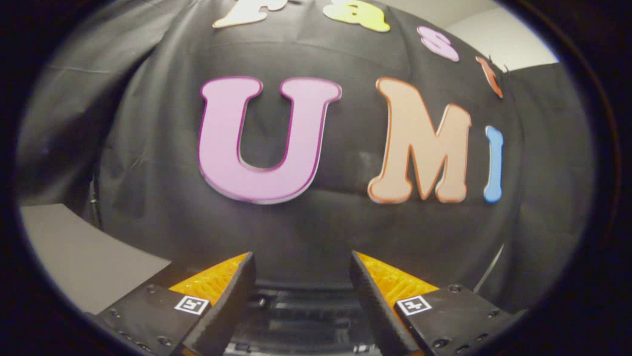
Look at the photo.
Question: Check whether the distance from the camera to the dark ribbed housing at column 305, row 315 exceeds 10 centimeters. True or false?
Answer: true

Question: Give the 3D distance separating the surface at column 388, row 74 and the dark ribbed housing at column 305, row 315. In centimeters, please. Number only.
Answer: 56.3

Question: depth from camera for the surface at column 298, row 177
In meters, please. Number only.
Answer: 0.385

